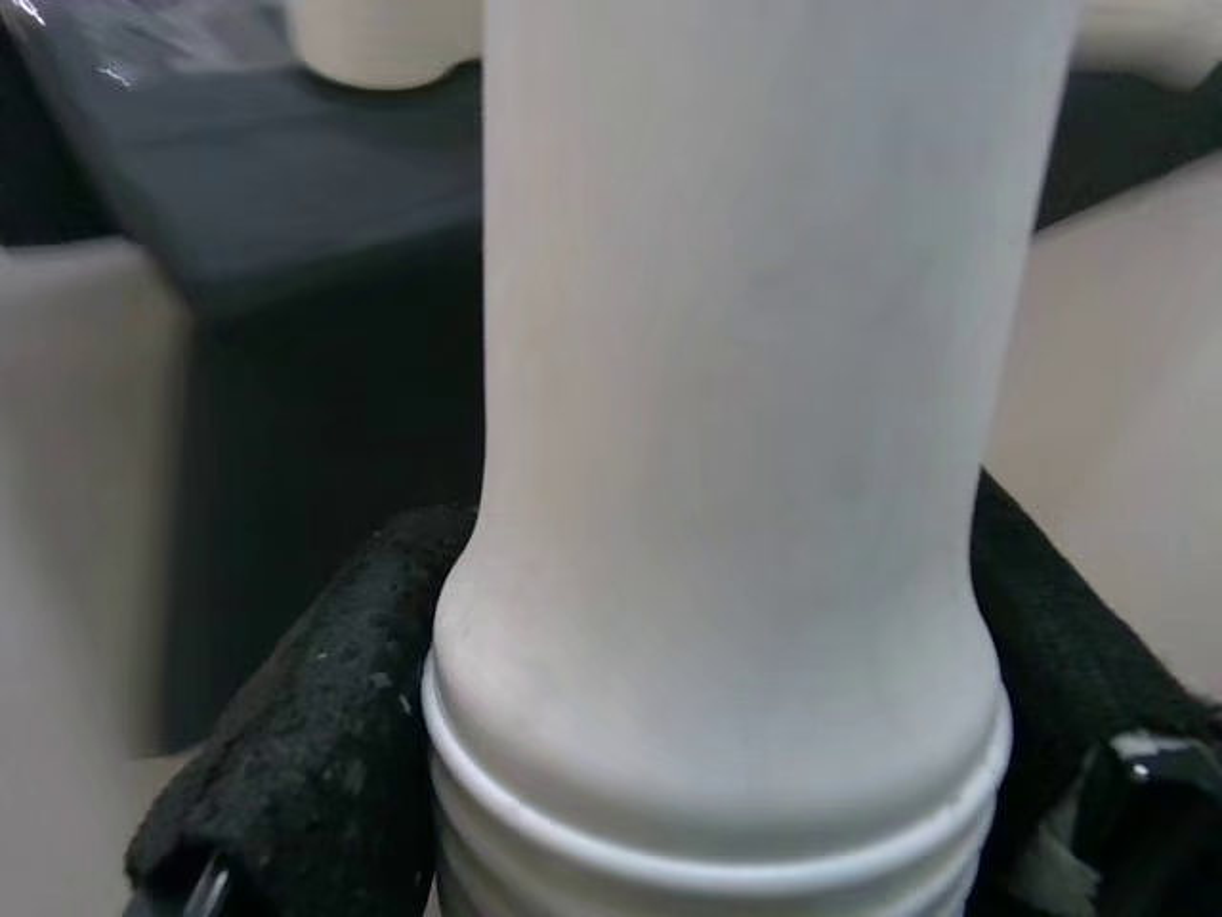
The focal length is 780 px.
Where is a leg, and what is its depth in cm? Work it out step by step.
Position in the image: (736, 383)
Edge pixels: (487, 433), (976, 478)
Apparent size = √((976 − 487)² + (478 − 433)²) = 491 px
Physical size ≈ 3.7 cm
Depth = focal length × physical size / apparent size = 780 × 3.7 / 491 = 5.9 cm
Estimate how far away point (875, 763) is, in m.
0.06
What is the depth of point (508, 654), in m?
0.06
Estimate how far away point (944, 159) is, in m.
0.05
